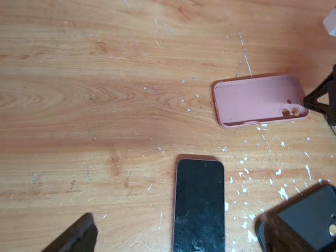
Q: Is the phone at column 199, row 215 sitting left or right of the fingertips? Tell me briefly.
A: Pretty sure it's right.
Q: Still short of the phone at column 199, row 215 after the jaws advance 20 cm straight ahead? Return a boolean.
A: False
